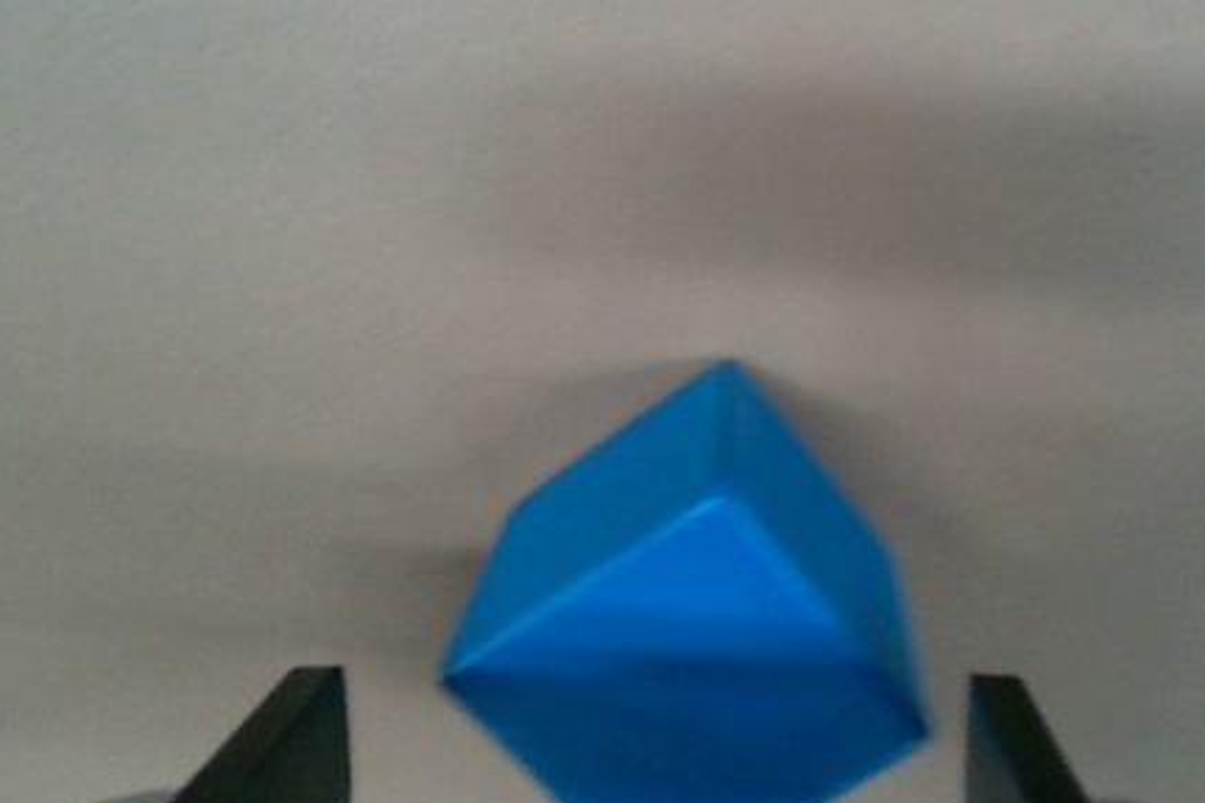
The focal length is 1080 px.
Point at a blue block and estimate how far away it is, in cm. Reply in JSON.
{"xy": [681, 642], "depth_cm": 14.1}
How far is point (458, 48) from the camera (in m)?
0.164
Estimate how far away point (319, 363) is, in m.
0.180
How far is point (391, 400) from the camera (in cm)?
18.2
